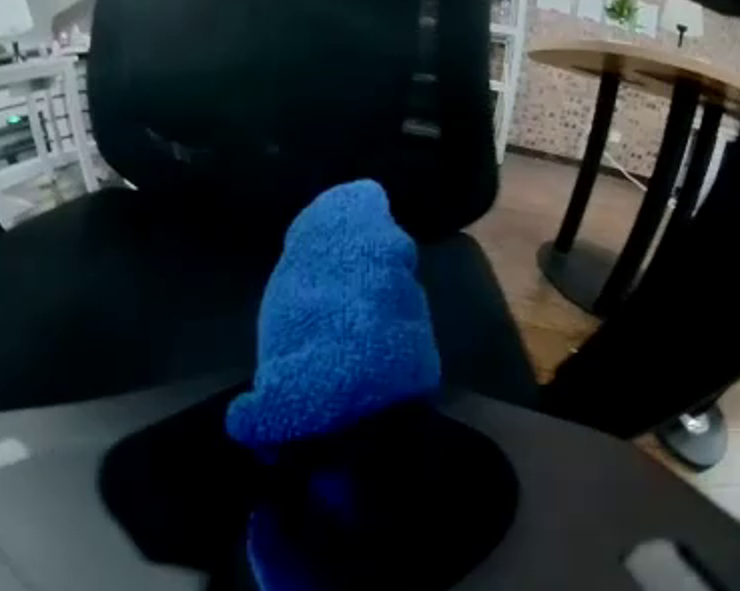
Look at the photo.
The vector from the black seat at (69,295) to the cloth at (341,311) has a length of 23 cm.
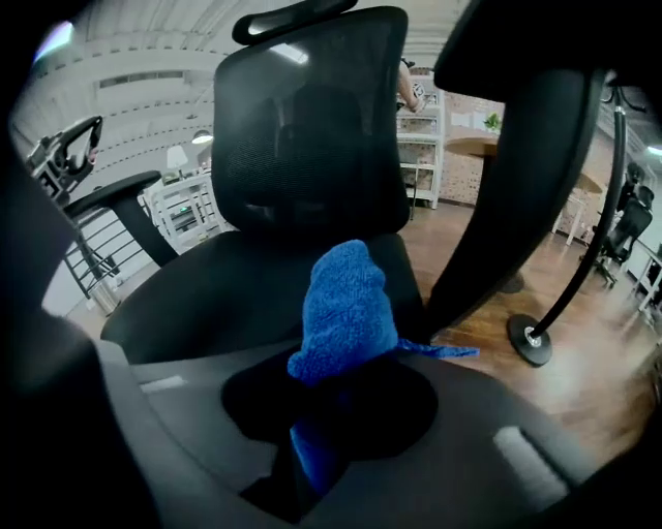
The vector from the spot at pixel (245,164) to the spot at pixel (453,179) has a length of 294 cm.
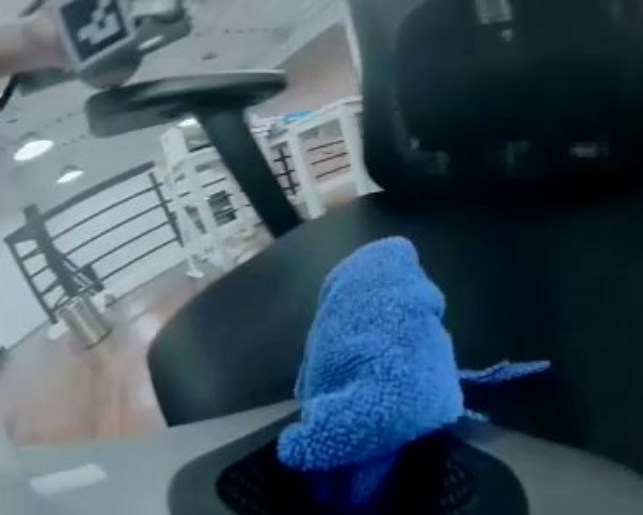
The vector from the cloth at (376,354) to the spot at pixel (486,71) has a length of 39 cm.
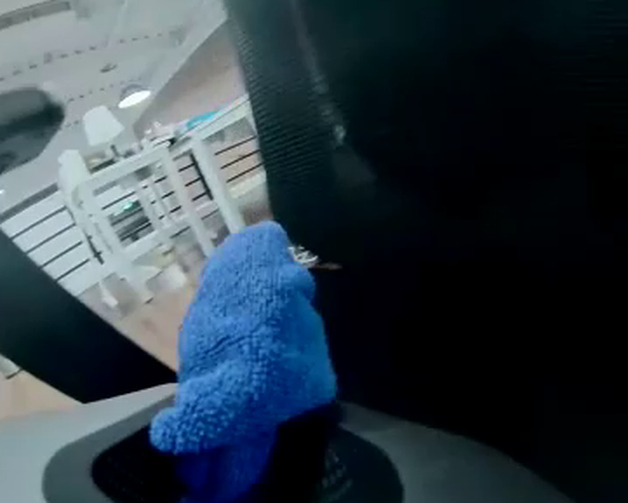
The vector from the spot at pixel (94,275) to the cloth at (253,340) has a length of 255 cm.
